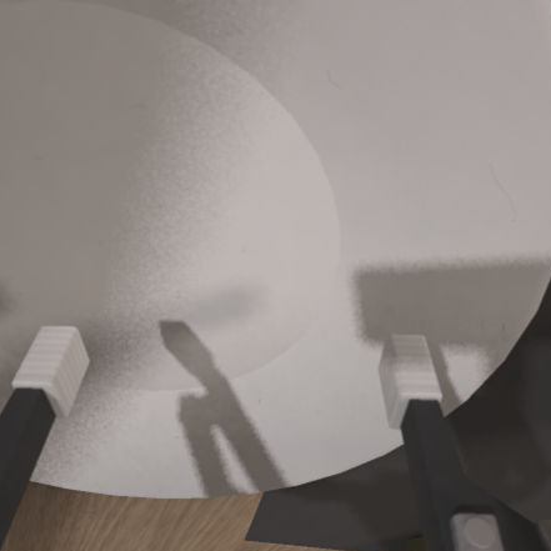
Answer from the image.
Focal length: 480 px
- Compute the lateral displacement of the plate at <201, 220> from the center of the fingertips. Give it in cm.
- About 1.1 centimeters to the left.
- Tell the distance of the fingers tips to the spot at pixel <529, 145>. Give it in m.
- Around 0.078 meters to the spot at pixel <529, 145>.
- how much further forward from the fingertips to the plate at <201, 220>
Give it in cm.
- About 3.5 centimeters along the axis.
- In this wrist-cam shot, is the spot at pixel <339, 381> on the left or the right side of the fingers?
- That's right.
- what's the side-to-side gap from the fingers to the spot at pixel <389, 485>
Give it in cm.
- 7.2 centimeters to the right, approximately.
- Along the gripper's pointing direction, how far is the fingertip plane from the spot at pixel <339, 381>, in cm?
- About 2.9 centimeters along the axis.
